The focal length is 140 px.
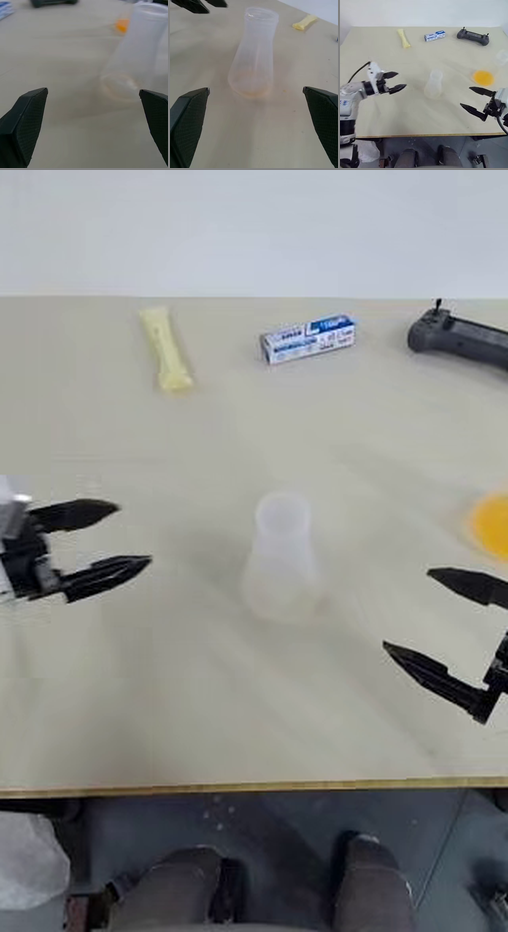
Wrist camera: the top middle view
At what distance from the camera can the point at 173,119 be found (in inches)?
2.33

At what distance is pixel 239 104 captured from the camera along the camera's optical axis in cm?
23.2

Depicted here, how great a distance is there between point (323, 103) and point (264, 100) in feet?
0.562

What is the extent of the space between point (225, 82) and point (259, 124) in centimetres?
10.4

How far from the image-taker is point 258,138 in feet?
0.637

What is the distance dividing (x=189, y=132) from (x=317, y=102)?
0.074 meters

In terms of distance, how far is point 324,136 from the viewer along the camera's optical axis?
0.251 ft

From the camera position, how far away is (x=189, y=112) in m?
0.067

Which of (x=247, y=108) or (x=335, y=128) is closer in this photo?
(x=335, y=128)

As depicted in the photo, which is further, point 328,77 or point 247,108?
point 328,77

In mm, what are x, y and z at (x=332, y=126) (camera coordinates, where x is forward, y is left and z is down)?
(70, -40, 21)

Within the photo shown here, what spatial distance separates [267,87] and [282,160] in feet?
0.436

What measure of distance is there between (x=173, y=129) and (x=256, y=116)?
0.172 m

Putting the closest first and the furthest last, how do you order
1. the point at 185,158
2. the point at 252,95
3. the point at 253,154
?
the point at 185,158
the point at 253,154
the point at 252,95

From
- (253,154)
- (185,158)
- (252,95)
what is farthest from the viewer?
(252,95)

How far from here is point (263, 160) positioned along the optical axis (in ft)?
0.572

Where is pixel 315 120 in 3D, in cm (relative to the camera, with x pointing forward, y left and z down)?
(8.6, -3.8, 2.3)

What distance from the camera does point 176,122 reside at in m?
0.058

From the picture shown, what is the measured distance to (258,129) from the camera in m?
0.204

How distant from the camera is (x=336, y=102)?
0.071 m

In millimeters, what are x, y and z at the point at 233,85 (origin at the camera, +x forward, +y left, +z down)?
(260, 39, 4)

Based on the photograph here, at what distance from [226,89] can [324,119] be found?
19.5cm
